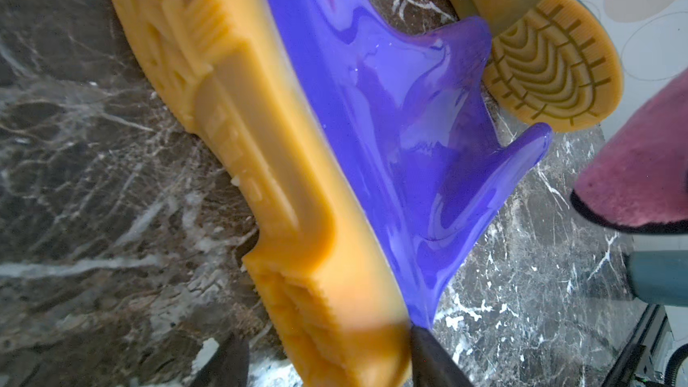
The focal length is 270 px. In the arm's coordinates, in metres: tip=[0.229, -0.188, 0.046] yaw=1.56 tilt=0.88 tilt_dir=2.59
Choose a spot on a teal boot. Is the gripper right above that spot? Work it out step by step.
Teal boot: at (549, 61)
Spot straight below the gripper: (326, 343)
Gap right in the picture ≈ 0.222 m
Gap up in the picture ≈ 0.188 m
Picture right, in the arm's axes = (cos(yaw), sin(yaw)) = (cos(1.56), sin(1.56)) = (0.011, 1.000)
Picture up, in the arm's axes = (-sin(yaw), cos(yaw)) = (-1.000, 0.011)
Move = gap right · picture right + gap up · picture up = 0.222 · (0.011, 1.000) + 0.188 · (-1.000, 0.011) = (-0.186, 0.224) m
Target = tip + move = (0.229, -0.188) + (-0.186, 0.224) = (0.043, 0.036) m
Distance to move = √((-0.186)² + 0.224²) = 0.291 m
Lined up (within 0.02 m)? 0.291 ≥ 0.02, so no
